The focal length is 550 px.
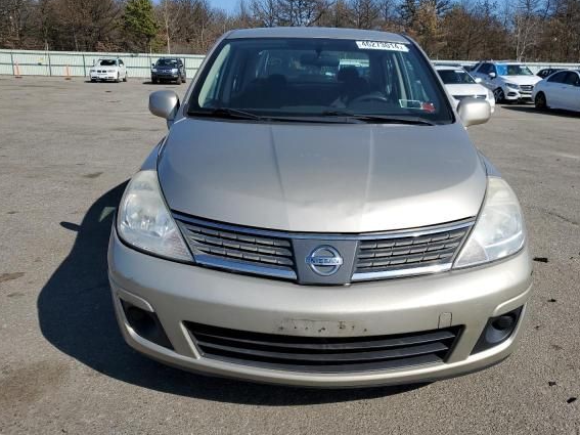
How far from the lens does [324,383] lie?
2.13 meters

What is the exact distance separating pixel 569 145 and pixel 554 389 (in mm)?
9497

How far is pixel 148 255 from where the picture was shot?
2281 millimetres

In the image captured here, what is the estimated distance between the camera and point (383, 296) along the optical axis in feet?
6.82

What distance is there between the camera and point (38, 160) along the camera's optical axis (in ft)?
26.4

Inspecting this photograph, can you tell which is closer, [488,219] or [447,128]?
[488,219]

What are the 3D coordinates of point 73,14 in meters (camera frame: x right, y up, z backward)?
(-22.79, 21.31, -58.97)

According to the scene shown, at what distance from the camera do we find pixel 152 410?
2.39 meters

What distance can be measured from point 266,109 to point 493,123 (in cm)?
1313

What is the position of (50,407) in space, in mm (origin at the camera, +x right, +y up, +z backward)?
(-1033, -822, -2409)

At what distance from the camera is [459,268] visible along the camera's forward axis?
2205mm

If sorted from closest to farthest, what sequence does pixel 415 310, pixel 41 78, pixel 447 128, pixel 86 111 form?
pixel 415 310, pixel 447 128, pixel 86 111, pixel 41 78

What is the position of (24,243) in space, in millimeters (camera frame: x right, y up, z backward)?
(-2122, -204, -4472)

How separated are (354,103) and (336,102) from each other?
0.37 feet

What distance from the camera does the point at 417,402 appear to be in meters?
2.47

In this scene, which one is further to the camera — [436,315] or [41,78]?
[41,78]

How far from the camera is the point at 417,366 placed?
2.17 metres

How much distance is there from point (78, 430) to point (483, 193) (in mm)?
1992

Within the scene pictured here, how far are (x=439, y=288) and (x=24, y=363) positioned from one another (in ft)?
6.63

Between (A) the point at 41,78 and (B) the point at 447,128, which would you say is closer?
(B) the point at 447,128

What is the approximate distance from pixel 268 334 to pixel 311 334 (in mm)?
166

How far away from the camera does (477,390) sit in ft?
8.42

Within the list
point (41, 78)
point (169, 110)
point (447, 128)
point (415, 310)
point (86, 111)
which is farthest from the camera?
point (41, 78)
